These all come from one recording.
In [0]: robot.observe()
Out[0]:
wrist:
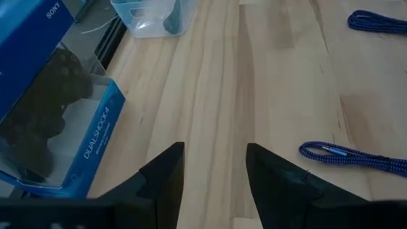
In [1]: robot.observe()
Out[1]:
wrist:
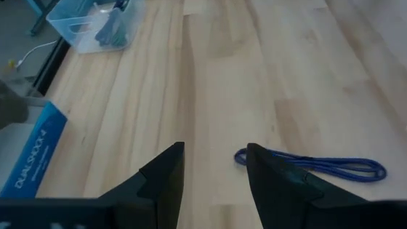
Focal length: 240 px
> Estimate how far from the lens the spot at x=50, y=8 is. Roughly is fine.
I'd estimate 2.52 meters.
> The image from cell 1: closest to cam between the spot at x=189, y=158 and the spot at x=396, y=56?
The spot at x=189, y=158 is the nearer one.
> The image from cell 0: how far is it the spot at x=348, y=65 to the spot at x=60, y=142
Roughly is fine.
~0.40 meters
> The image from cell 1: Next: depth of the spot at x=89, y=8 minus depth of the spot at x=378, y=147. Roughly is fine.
Roughly 0.28 meters farther from the camera.
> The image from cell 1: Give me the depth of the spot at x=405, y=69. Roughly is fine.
It's roughly 0.33 meters from the lens.
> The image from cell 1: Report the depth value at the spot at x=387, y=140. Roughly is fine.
Close to 0.27 meters.
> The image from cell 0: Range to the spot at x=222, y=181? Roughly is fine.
It's roughly 0.27 meters from the lens.
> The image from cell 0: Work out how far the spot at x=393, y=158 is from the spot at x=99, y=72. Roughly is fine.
Best guess: 0.37 meters.
